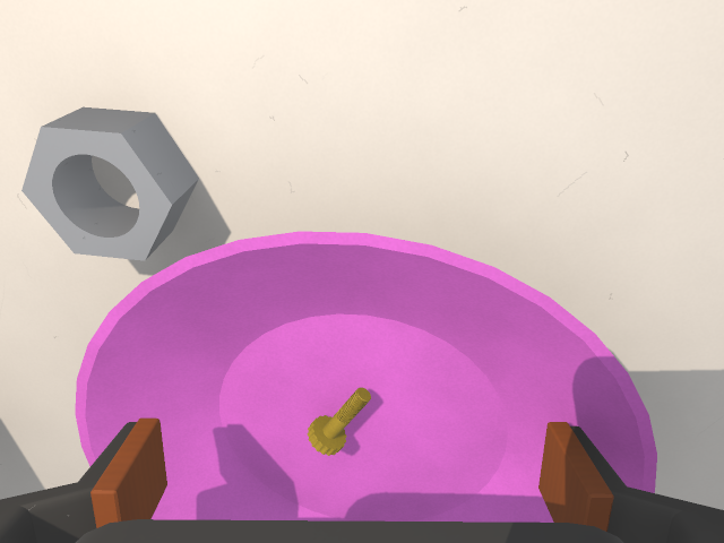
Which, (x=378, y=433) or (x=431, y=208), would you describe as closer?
(x=431, y=208)

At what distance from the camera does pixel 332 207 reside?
0.142 m

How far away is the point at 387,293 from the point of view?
0.141 m

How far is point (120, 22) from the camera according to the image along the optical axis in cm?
12.5

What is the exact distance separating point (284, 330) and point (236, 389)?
0.030m

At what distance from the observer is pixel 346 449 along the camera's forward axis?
18.1cm

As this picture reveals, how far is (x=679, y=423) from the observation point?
16.3 centimetres

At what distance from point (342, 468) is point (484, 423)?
0.052m

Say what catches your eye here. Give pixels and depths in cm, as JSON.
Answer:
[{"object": "bolt", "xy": [330, 429], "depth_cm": 16.6}, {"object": "plate", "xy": [335, 334], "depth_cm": 15.7}, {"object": "nut", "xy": [85, 197], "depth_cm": 14.1}]

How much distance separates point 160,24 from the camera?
124mm

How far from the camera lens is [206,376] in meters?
0.169

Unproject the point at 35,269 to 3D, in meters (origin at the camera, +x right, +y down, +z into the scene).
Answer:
(-0.097, -0.001, 0.164)

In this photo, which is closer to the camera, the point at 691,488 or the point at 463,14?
the point at 463,14

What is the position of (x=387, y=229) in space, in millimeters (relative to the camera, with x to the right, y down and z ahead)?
(7, -11, 143)

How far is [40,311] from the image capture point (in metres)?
0.173

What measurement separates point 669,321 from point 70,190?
6.17 inches

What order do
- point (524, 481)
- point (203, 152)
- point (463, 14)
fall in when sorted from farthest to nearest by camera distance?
point (524, 481) > point (203, 152) > point (463, 14)

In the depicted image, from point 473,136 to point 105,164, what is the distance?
0.307ft
